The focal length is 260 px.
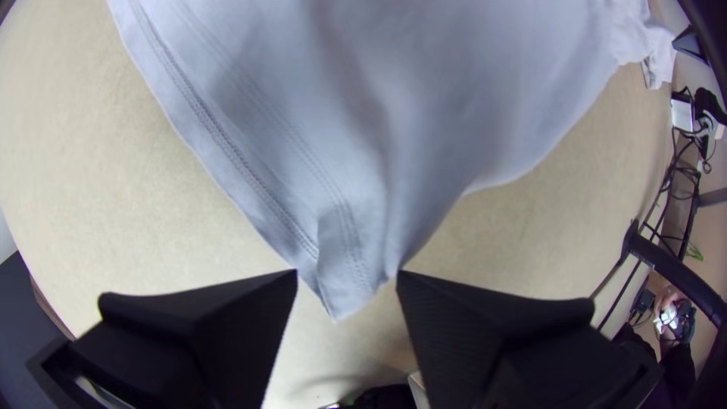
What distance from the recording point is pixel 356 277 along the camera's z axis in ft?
0.411

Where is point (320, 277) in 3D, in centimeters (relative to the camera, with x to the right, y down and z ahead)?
(-1.3, 3.4, 12.5)

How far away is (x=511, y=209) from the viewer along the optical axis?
0.134 m

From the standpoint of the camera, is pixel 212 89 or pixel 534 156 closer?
pixel 212 89

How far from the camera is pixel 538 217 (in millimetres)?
140

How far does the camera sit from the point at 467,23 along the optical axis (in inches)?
3.77

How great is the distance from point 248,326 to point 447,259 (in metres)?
0.112

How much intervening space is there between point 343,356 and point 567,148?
0.681 feet

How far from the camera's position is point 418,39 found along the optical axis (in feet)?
0.321

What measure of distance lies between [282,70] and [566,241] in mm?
225

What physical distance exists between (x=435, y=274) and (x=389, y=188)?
61 millimetres

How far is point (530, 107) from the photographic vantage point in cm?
11.2

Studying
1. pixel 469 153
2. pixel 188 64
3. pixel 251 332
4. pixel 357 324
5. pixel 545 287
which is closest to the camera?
pixel 251 332

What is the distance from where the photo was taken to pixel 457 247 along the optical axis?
136 mm

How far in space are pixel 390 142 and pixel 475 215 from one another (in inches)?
2.50

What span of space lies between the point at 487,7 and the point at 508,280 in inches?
6.78

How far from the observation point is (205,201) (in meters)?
0.110

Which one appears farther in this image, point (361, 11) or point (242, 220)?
point (242, 220)

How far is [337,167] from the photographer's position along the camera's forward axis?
0.111m

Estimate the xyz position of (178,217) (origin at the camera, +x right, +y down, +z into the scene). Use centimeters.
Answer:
(-8.4, 0.5, 11.1)

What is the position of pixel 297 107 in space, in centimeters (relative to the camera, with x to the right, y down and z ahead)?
(-2.1, -4.2, 10.2)

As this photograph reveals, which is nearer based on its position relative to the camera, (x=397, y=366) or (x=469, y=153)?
(x=469, y=153)

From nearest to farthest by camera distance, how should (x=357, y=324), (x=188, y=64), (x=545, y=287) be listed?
(x=188, y=64), (x=357, y=324), (x=545, y=287)
